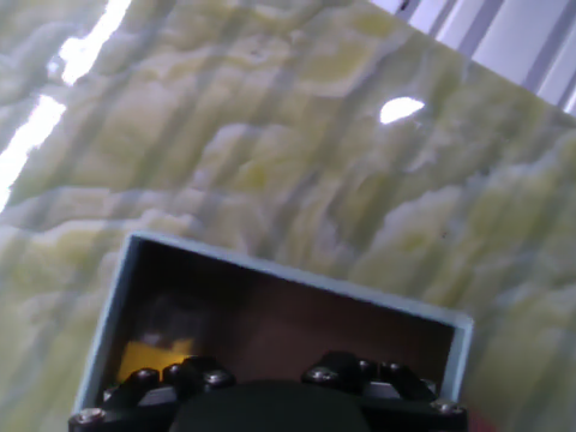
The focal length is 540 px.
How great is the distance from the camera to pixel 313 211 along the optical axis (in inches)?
11.61

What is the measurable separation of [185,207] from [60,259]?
0.074 m

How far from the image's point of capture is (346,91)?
0.982 ft

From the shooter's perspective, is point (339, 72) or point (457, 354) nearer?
point (457, 354)

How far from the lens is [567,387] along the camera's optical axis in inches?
11.21

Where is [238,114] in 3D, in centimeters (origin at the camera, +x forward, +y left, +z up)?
(30.0, 2.8, 5.6)

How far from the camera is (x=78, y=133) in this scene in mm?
301

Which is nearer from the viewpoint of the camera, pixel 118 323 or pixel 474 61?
pixel 118 323

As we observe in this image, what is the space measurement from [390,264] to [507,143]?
91 millimetres

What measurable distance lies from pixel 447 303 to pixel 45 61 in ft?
0.847

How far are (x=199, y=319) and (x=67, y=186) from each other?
4.38 inches

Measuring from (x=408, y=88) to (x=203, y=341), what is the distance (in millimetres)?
173

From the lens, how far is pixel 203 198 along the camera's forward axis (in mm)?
297

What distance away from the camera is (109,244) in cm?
29.6

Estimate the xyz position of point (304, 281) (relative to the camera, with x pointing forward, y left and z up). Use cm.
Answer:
(26.9, -0.8, -3.2)

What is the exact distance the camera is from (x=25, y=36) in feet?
1.001

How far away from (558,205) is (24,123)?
29.5 centimetres

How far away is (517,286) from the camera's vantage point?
289 millimetres

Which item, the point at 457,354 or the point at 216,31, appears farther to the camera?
the point at 216,31

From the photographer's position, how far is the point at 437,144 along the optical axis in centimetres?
29.6

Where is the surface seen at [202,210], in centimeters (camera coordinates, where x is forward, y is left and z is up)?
(29.6, 4.7, 0.3)
